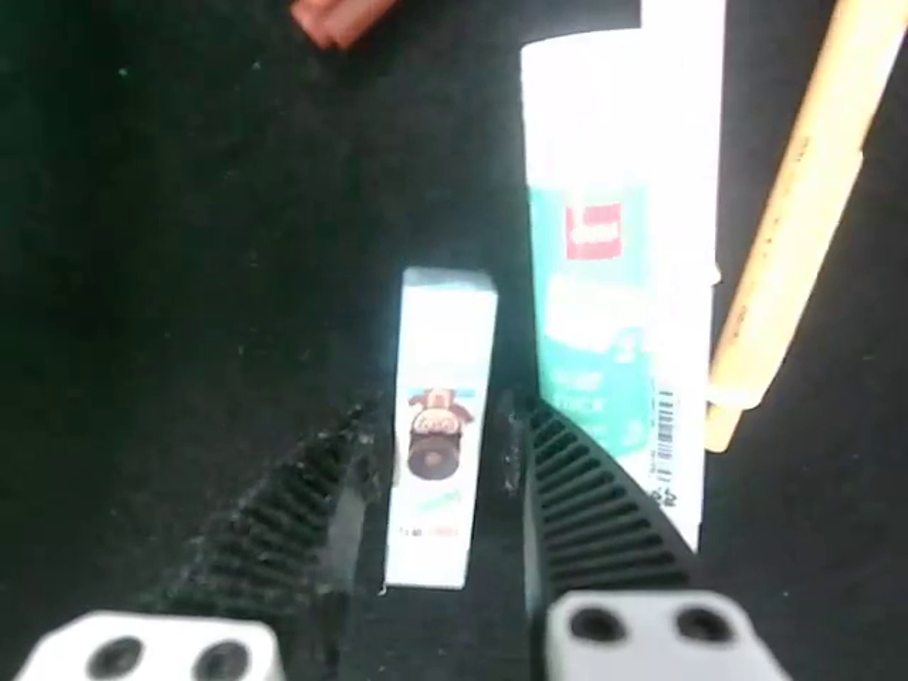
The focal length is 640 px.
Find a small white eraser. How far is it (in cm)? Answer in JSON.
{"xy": [443, 348], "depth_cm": 11.2}
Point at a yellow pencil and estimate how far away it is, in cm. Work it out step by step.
Pixel: (795, 213)
Endpoints: (765, 211), (834, 235)
Apparent size = √((834 - 765)² + (235 - 211)²) = 73 px
True size ≈ 1.2 cm
Distance = focal length · true size / apparent size = 640 · 1.2 / 73 = 10.5 cm
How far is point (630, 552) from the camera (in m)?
0.091
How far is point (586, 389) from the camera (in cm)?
11.6
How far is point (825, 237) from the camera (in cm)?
11.5
